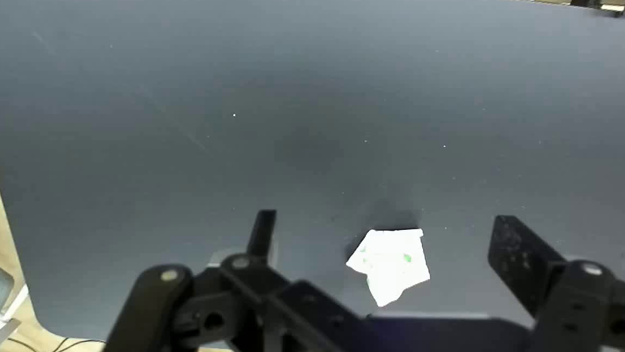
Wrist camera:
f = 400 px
How long would a straight line from the spot at pixel [275, 159] to the cloth @ [392, 263] be? Tell me briefly.
Just about 9.9 inches.
what's the real distance the spot at pixel [526, 19] to the spot at pixel [467, 153]
Tell me briefly.
Straight line: 7.8 inches.
The spot at pixel [458, 86] is how far from the spot at pixel [209, 19]? Tell me briefly.
Somewhere around 14.1 inches.
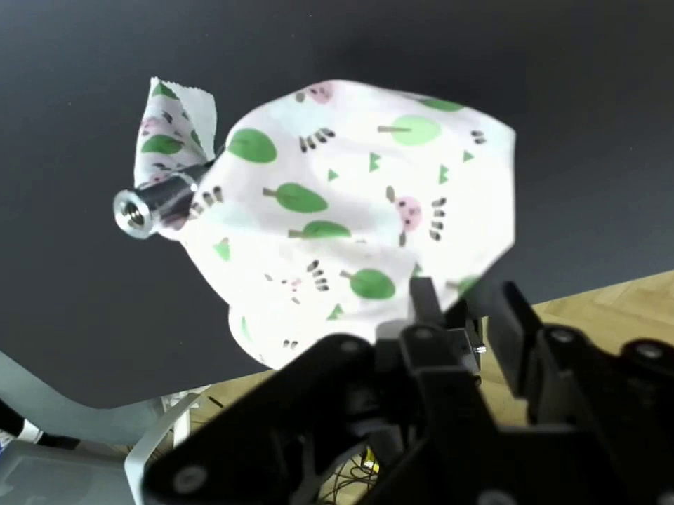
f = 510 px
How long would a straight line from the spot at pixel [90, 355] to the spot at pixel [26, 189] be? Tell me briefly.
Just about 10.0 inches.
what's the real distance the spot at pixel [595, 128] to the spot at pixel [106, 207]
Tell me briefly.
Straight line: 16.5 inches.
The spot at pixel [432, 351] is how far from the spot at pixel [142, 308]? Tell me briefly.
Somewhere around 20.5 inches.
